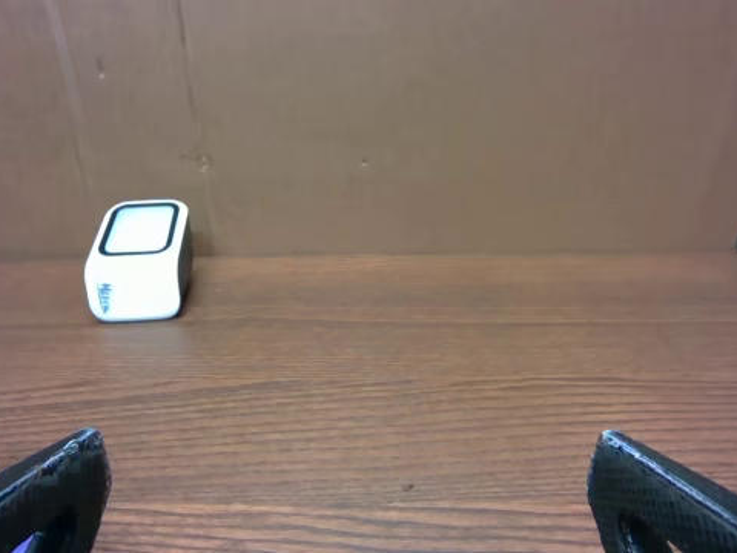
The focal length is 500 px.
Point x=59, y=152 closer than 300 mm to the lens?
no
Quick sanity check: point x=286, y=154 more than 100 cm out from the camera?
no
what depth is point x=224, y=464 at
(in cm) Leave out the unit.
33
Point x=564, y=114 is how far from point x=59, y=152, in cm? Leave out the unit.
60
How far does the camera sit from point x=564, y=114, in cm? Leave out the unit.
58
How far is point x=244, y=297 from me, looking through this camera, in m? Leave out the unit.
0.54
